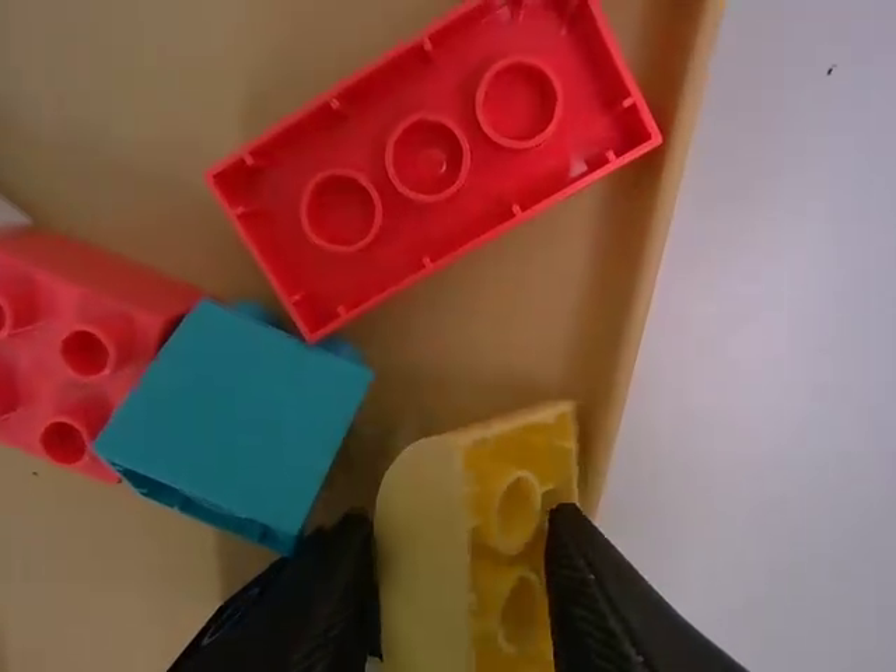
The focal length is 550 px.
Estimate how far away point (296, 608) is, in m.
0.061
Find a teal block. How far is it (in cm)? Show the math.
Pixel: (228, 433)
Edges: (144, 374), (330, 461)
Span in the image = √((330 − 144)² + (461 − 374)²) = 205 px
Real span ≈ 3.1 cm
Distance = focal length × real span / span in the image = 550 × 3.1 / 205 = 8.3 cm
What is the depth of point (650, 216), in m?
0.096
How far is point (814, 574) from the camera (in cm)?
11.8
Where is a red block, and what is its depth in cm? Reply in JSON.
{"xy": [88, 315], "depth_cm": 8.5}
